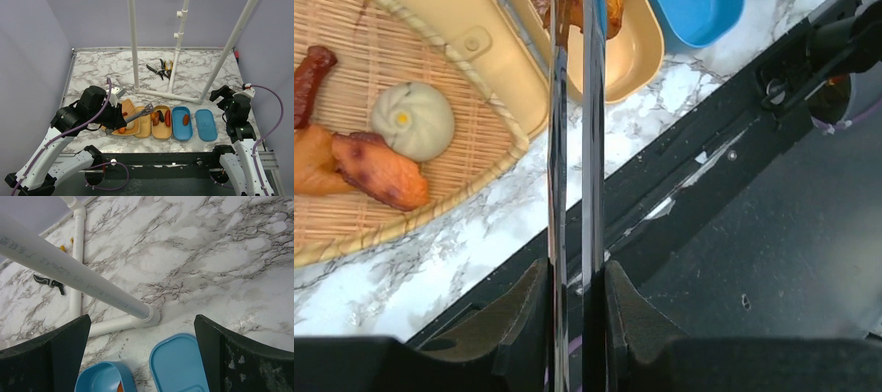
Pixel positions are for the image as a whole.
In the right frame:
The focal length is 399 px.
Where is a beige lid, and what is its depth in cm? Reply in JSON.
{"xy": [461, 31], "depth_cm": 32.6}
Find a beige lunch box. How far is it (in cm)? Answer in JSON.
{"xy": [638, 52], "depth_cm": 39.4}
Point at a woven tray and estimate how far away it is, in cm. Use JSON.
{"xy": [329, 21], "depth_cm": 27.9}
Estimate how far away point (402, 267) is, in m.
0.34
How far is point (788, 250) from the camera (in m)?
0.55
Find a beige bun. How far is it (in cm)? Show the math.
Position in the image: (416, 121)
Edge pixels: (394, 150), (435, 88)
Size in pixels = sqrt((435 - 394)**2 + (150 - 88)**2) = 74 px
Physical size ~ 5.5 cm
Distance from the camera = focal length * physical size / size in pixels = 399 * 5.5 / 74 = 29.7 cm
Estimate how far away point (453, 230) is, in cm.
35.8
